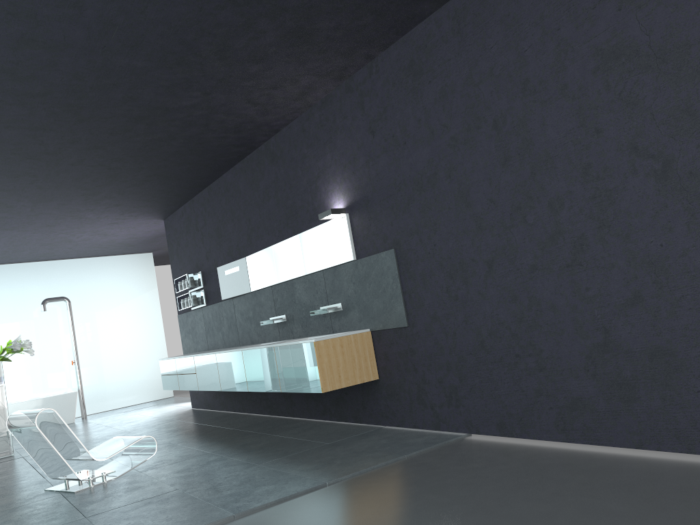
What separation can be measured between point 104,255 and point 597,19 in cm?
1347

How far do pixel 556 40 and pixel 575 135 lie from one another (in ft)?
2.33

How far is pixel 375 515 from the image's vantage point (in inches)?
152

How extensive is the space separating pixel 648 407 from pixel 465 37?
10.6ft

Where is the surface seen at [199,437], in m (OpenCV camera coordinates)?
(-2.00, 2.16, 8.08)

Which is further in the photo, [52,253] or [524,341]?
[52,253]

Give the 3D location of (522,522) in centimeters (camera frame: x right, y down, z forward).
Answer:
(94, 135, 332)

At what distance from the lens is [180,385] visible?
1001 centimetres

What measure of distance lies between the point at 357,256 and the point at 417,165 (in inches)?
54.5

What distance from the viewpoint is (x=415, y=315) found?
19.8 ft

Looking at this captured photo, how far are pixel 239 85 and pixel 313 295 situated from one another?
268cm

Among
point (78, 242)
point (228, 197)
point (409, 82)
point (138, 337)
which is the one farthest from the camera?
point (138, 337)

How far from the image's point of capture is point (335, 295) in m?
7.16

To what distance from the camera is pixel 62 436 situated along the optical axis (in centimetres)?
617

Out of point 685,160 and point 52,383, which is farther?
point 52,383

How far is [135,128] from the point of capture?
22.8 ft

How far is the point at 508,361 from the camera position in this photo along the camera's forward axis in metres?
5.09

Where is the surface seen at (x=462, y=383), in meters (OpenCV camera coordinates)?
(1.04, 1.00, 5.58)

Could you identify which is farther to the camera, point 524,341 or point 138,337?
point 138,337

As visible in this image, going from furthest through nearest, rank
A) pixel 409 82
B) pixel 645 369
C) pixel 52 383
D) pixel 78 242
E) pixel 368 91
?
1. pixel 52 383
2. pixel 78 242
3. pixel 368 91
4. pixel 409 82
5. pixel 645 369

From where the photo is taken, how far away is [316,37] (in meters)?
5.48

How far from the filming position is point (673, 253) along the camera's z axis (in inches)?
152

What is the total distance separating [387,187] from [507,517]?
3.60 metres
